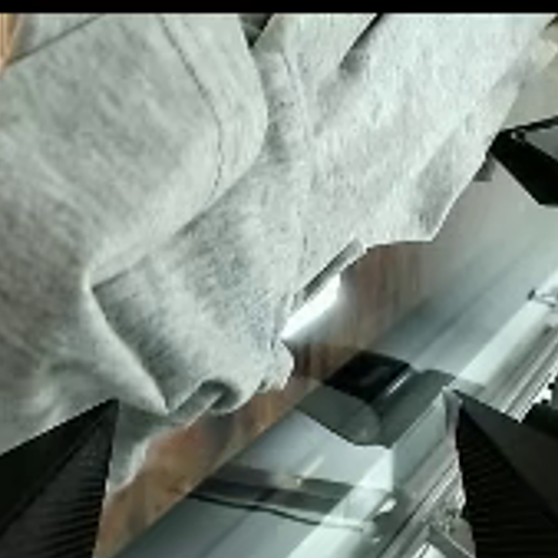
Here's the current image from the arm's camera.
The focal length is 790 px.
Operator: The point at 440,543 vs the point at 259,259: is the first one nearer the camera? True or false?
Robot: False.
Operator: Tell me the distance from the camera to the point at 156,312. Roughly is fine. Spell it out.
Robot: Twenty centimetres.
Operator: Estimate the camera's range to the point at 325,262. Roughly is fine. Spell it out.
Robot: Thirty-three centimetres.
